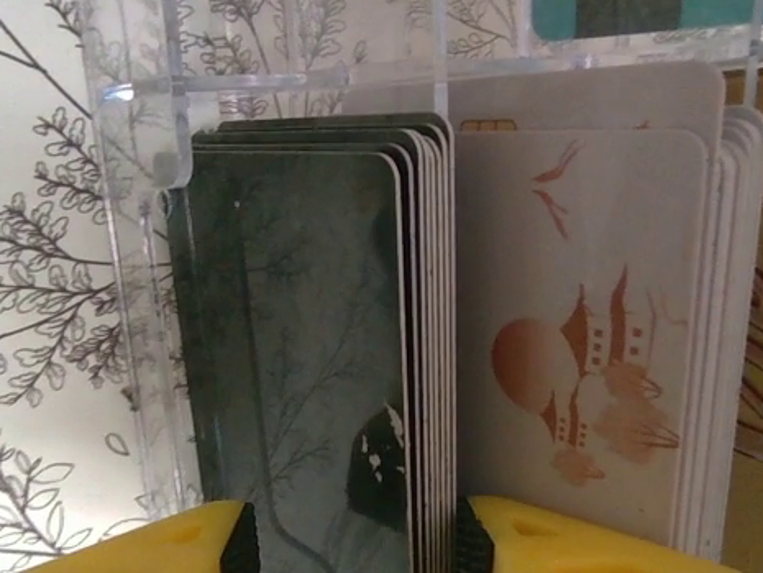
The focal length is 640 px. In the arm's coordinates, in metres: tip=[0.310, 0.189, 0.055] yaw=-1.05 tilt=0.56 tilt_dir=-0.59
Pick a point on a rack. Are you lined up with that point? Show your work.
Rack: at (233, 4)
Going straight down, the gripper lands at: (357, 527)
Offset right in the picture: about 0.000 m
Offset up in the picture: about 0.080 m
Picture right, in the arm's axes = (cos(yaw), sin(yaw)) = (cos(-1.05), sin(-1.05)) = (0.498, -0.867)
Picture up, in the arm's axes = (-sin(yaw), cos(yaw)) = (0.867, 0.498)
Move = offset right * picture right + offset up * picture up = 0.000 * (0.498, -0.867) + 0.080 * (0.867, 0.498) = (0.069, 0.040) m
Target = tip + move = (0.310, 0.189) + (0.069, 0.040) = (0.379, 0.229) m
Distance to move = sqrt(0.069^2 + 0.040^2) = 0.080 m
Lined up (within 0.02 m)? 0.080 >= 0.02, so no
